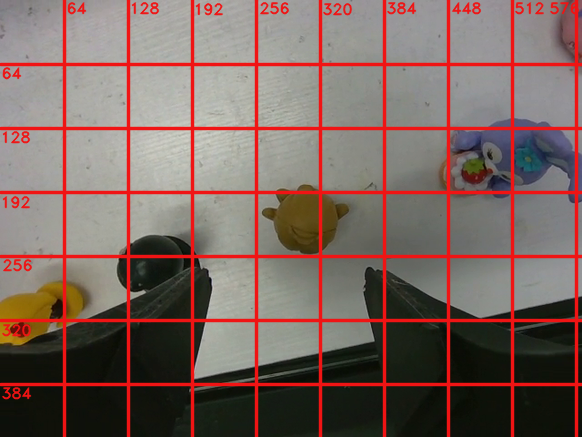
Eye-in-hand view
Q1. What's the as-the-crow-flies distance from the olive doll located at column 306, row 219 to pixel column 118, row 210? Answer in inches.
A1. 5.5 inches

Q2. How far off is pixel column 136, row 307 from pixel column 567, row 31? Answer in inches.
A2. 10.2 inches

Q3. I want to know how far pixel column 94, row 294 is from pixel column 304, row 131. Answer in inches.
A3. 7.4 inches

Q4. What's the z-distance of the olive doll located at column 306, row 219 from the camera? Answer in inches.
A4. 7.4 inches

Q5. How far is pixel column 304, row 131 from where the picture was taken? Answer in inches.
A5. 9.1 inches

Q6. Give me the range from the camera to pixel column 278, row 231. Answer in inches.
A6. 7.7 inches

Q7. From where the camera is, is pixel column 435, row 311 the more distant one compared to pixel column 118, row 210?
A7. Nope

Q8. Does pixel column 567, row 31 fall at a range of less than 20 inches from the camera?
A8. Yep

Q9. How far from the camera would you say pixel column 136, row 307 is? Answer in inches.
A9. 3.9 inches

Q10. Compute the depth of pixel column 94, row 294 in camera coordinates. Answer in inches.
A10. 10.1 inches

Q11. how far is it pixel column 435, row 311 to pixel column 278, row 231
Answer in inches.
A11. 4.3 inches

